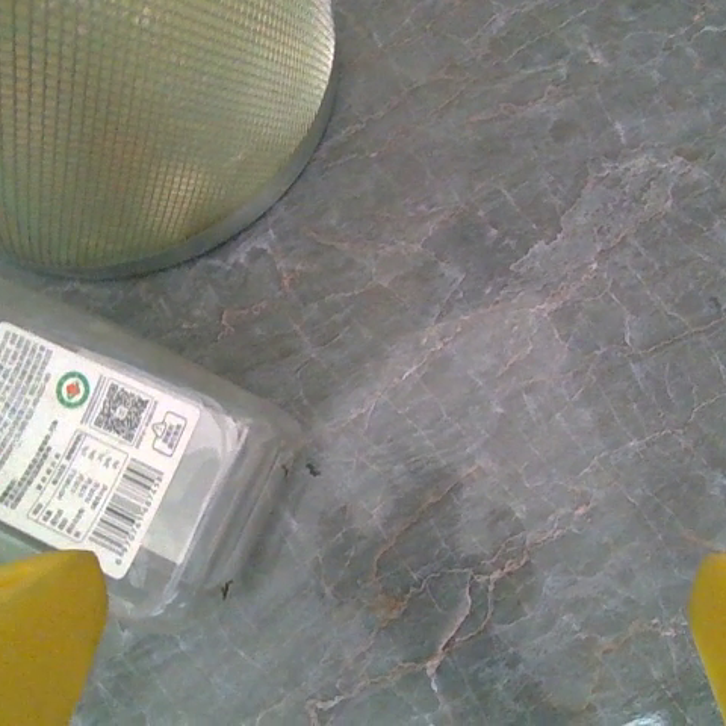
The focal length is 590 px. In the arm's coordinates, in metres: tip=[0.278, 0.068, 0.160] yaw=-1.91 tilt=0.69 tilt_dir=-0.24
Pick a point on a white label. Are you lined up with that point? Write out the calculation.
White label: pixel (59, 445)
Where the gripper would land if lowered vertically: (430, 531)
Offset right in the picture ~ -0.125 m
Offset up in the picture ~ 0.030 m
Picture right, in the arm's axes = (cos(yaw), sin(yaw)) = (cos(-1.91), sin(-1.91)) = (-0.333, -0.943)
Picture up, in the arm's axes = (-sin(yaw), cos(yaw)) = (0.943, -0.333)
Move = offset right * picture right + offset up * picture up = -0.125 * (-0.333, -0.943) + 0.030 * (0.943, -0.333) = (0.070, 0.108) m
Target = tip + move = (0.278, 0.068) + (0.070, 0.108) = (0.348, 0.176) m
Length of the move = sqrt(0.070**2 + 0.108**2) = 0.129 m
Lined up (within 0.02 m)? 0.129 >= 0.02, so no
